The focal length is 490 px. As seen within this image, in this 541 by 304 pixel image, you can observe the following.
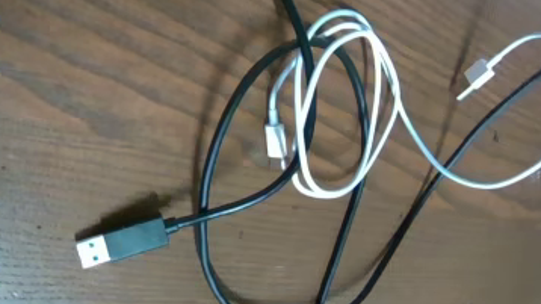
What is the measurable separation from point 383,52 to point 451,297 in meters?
0.231

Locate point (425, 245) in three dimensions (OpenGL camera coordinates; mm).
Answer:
(112, -69, -374)

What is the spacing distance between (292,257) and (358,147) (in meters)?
0.077

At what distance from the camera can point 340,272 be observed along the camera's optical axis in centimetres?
32.0

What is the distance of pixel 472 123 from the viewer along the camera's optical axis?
1.238 feet

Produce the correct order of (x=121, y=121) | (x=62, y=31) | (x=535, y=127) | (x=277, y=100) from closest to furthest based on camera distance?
(x=62, y=31)
(x=121, y=121)
(x=277, y=100)
(x=535, y=127)

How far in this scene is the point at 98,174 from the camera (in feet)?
0.669

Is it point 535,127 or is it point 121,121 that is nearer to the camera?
point 121,121

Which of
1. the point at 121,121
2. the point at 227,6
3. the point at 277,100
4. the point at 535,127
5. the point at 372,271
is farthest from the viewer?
the point at 535,127

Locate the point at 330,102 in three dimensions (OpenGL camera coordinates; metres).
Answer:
(0.032, 0.027, -0.283)

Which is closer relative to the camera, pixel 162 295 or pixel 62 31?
pixel 62 31

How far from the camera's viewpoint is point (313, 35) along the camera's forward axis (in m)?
0.261

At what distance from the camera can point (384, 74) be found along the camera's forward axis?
0.997 feet

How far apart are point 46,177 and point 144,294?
0.253ft

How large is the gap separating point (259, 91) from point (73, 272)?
0.125 m

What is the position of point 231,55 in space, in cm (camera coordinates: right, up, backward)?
(-1.9, 4.5, -23.6)

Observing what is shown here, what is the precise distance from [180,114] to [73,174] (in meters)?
0.056

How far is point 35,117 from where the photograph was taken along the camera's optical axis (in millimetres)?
183

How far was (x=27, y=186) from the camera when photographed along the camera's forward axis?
0.185 meters

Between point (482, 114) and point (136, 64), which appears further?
point (482, 114)

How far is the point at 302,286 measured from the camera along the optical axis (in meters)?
0.300

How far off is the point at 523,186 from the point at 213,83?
328 mm

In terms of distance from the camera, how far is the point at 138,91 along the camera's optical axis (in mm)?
209
